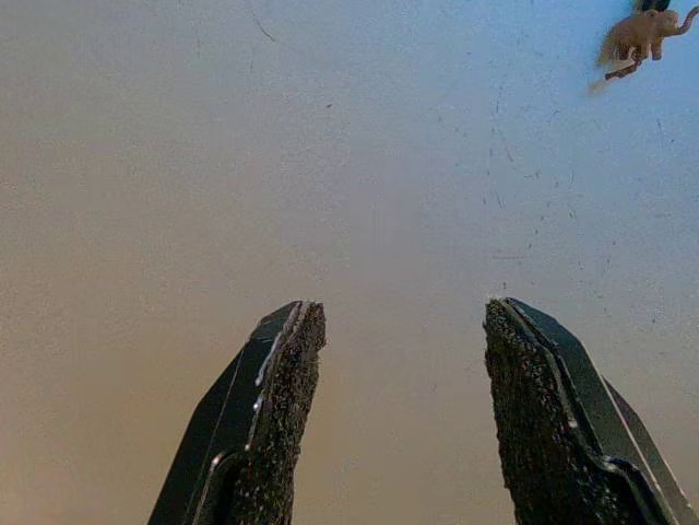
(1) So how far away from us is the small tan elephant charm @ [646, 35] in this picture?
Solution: 0.180 m
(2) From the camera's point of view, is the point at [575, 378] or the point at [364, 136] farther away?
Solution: The point at [364, 136]
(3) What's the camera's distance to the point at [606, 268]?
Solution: 0.248 m
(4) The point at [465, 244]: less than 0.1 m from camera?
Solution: No
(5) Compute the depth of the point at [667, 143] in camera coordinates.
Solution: 0.218 m
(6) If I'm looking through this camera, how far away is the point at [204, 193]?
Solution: 0.235 m
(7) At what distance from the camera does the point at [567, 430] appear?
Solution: 0.070 m
